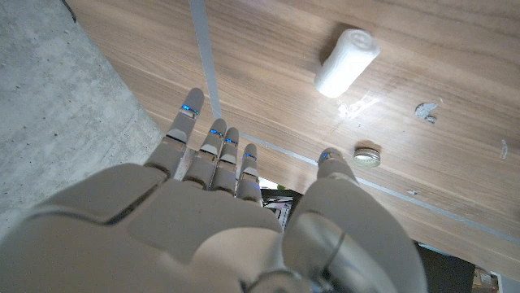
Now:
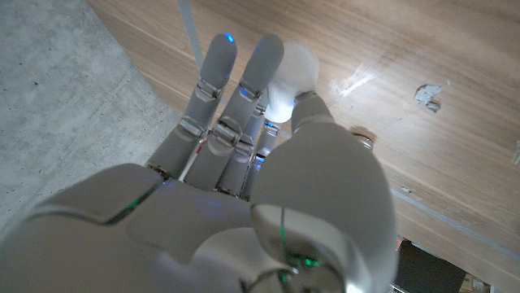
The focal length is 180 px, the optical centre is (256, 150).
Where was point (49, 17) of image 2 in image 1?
[71, 73]
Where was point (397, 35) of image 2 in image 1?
[398, 69]
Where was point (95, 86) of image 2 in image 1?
[106, 130]
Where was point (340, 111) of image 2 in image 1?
[348, 130]
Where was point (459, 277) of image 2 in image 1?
[470, 272]
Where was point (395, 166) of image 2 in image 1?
[400, 172]
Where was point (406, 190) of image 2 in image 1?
[412, 193]
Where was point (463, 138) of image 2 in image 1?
[458, 142]
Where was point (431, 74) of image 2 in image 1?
[426, 95]
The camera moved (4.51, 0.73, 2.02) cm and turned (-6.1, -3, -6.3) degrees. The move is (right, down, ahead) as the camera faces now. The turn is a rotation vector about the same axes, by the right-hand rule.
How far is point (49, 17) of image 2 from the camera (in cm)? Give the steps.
Same point in image 1: (71, 73)
Lens distortion: small, but non-square pixels can throw off triangulation
Estimated depth ≈ 28.1 cm
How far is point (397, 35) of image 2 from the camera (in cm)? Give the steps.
Same point in image 1: (398, 69)
Lens distortion: small, but non-square pixels can throw off triangulation
Estimated depth ≈ 13.6 cm
